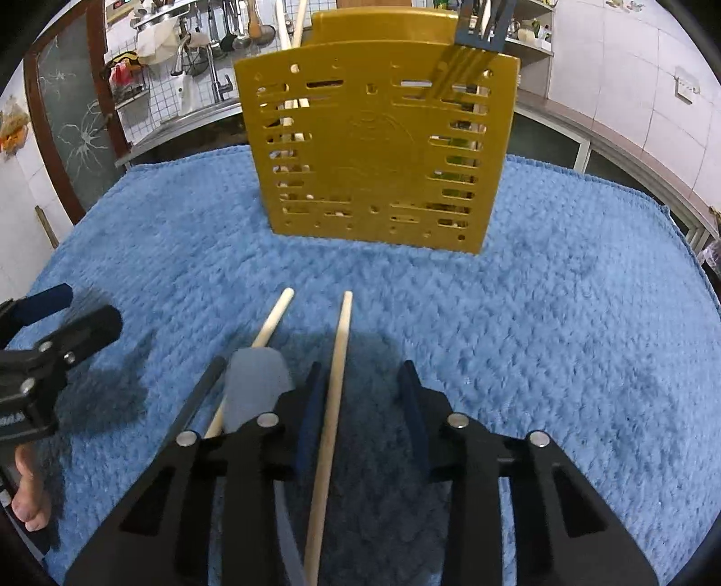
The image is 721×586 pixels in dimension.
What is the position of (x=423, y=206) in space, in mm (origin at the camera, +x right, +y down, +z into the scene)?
(37, -54, 158)

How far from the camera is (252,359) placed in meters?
0.116

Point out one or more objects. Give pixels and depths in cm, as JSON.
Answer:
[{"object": "grey spatula blade", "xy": [256, 382], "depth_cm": 10.8}, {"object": "yellow slotted utensil holder", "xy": [378, 157], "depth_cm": 13.9}, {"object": "thin black rod", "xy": [198, 396], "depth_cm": 11.7}]

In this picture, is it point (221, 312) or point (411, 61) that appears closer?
point (411, 61)

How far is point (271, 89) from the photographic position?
0.373 feet

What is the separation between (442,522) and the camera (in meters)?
0.080

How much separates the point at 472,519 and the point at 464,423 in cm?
3.5

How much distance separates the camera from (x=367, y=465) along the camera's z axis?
9.8cm

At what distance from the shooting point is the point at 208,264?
17.9 cm

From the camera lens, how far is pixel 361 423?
0.362ft

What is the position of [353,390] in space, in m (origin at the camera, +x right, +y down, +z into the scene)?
(-0.004, 0.042, 0.120)

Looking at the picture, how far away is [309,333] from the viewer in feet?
0.460

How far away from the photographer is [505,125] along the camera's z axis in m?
0.108

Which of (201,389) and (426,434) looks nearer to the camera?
(426,434)

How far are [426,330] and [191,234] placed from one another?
207 mm

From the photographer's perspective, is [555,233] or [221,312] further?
[555,233]

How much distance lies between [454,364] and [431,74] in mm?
142
